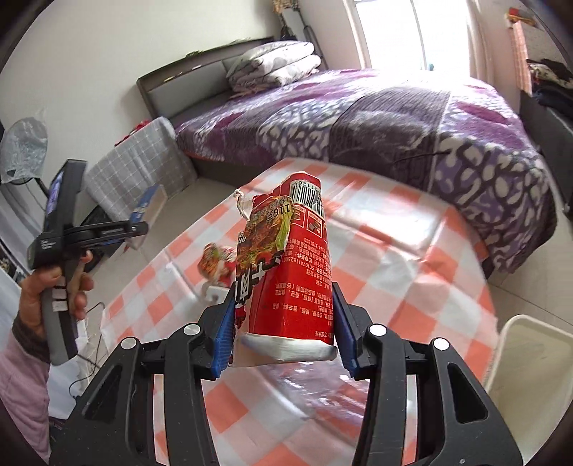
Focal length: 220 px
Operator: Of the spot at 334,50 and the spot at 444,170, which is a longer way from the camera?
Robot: spot at 334,50
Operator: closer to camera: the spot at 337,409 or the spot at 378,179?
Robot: spot at 337,409
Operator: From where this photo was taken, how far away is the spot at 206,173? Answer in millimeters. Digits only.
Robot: 1294
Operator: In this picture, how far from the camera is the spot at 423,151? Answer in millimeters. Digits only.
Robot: 357
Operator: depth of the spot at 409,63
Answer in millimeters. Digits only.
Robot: 1540
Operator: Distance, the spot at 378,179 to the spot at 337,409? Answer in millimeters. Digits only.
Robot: 410
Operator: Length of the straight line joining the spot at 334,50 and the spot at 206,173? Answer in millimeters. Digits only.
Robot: 2127
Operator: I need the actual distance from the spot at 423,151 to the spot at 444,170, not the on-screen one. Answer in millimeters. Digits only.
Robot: 59
